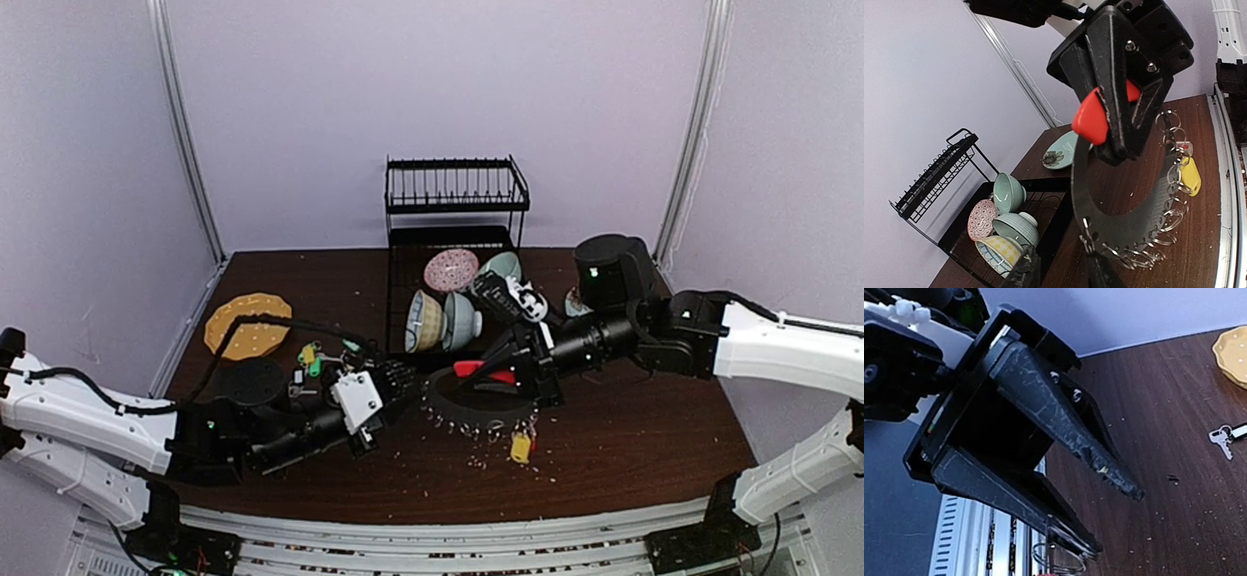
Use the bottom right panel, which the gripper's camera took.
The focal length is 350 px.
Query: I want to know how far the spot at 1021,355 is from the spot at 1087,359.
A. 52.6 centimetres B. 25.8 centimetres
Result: A. 52.6 centimetres
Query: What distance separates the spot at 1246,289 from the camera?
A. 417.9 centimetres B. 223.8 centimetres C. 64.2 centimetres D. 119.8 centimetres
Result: C. 64.2 centimetres
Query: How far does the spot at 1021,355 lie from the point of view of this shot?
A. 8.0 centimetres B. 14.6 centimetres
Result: B. 14.6 centimetres
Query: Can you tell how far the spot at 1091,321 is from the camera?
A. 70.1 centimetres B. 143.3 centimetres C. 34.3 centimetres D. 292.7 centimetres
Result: A. 70.1 centimetres
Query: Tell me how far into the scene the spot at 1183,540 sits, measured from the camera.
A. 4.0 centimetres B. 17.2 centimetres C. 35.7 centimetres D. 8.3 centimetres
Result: C. 35.7 centimetres
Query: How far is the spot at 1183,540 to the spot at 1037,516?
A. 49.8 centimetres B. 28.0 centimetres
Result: B. 28.0 centimetres
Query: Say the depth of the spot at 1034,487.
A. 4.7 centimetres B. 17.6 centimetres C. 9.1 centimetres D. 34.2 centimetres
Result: B. 17.6 centimetres
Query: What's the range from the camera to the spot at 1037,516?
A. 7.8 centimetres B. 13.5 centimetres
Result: B. 13.5 centimetres
